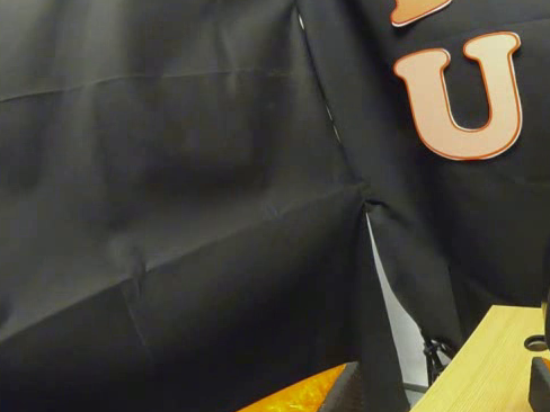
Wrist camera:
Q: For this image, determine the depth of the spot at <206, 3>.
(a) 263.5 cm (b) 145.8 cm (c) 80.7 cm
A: c
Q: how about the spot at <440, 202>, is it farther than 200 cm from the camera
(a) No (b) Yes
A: a
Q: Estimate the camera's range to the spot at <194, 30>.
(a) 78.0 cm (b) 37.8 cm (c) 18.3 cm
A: a
